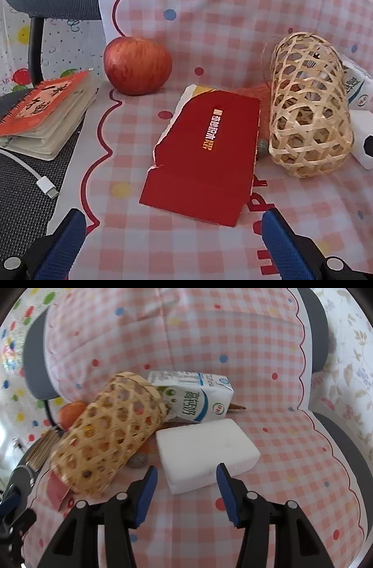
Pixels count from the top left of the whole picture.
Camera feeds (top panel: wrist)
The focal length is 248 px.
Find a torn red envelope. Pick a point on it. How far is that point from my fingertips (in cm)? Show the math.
Where the fingertips would meet: at (171, 210), depth ≈ 13.1 cm
Torn red envelope: at (204, 154), depth ≈ 19.1 cm
Forward = object depth - fingertip depth = 19.1 - 13.1 = 6.0 cm
Right of the fingertips ≈ 2.5 cm
Down from the fingertips ≈ -2.9 cm
Straight-line distance = sqrt(forward^2 + right^2 + down^2) = sqrt(6.0^2 + 2.5^2 + (-2.9)^2) = 7.1 cm
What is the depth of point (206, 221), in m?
0.159
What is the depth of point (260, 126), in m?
0.226
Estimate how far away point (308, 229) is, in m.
0.151
